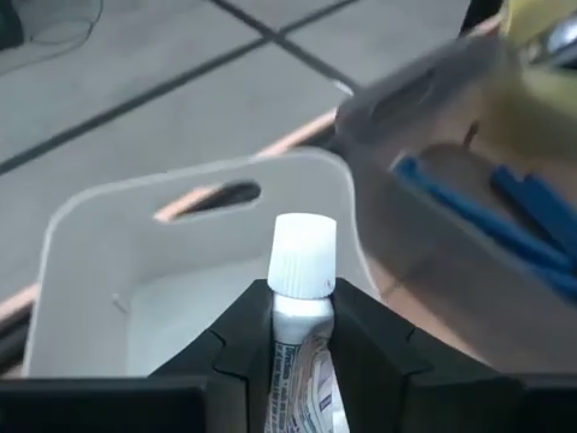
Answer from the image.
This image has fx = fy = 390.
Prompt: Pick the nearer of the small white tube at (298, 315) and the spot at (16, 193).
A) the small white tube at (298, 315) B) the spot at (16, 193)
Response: A

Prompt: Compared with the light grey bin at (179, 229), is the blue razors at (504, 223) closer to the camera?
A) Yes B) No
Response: B

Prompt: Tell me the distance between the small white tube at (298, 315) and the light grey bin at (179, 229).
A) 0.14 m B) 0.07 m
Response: A

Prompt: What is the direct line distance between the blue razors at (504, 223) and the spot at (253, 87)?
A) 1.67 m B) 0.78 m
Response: A

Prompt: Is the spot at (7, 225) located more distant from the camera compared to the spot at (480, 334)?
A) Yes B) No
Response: A

